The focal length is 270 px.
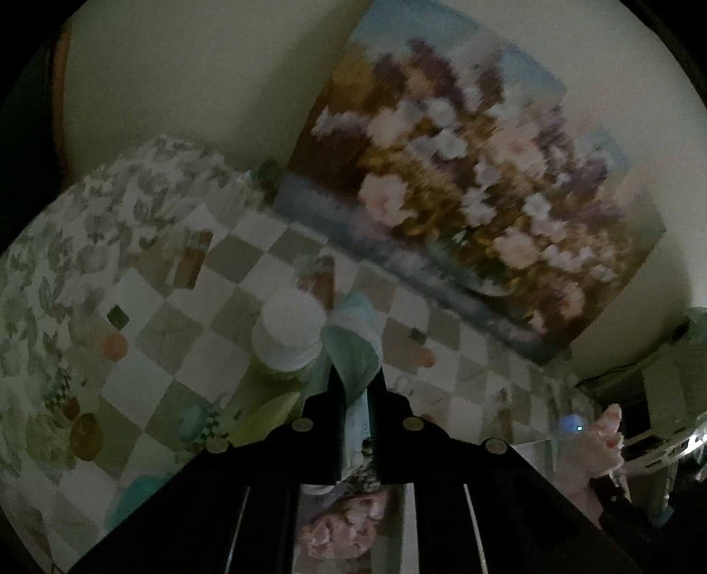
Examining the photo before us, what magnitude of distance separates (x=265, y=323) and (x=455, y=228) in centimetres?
29.0

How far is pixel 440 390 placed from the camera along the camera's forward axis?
33.1 centimetres

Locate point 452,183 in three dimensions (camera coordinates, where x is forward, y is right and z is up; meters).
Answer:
(0.315, 0.132, 0.159)

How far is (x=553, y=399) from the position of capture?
41.1cm

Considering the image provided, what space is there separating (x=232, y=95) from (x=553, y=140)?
0.529 meters

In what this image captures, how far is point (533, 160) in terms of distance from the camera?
0.262 m

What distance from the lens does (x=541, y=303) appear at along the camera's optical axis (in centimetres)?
37.5

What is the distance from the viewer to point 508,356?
0.420m

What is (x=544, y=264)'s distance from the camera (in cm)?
33.8

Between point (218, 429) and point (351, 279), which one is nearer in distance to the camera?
point (218, 429)

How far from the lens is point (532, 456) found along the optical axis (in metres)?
0.314

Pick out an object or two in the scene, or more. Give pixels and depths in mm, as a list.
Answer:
- white round container [290, 331]: 192 mm
- checkered tablecloth [176, 318]: 252 mm
- pale mint cloth [353, 348]: 106 mm

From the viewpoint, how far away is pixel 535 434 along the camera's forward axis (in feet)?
1.134

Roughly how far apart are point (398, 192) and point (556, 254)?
26.1cm

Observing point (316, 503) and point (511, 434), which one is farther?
point (511, 434)

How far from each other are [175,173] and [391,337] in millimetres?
454

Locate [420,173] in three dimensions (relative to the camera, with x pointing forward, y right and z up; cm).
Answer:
(31.9, 8.9, 17.0)

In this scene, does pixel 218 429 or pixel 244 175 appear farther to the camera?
pixel 244 175
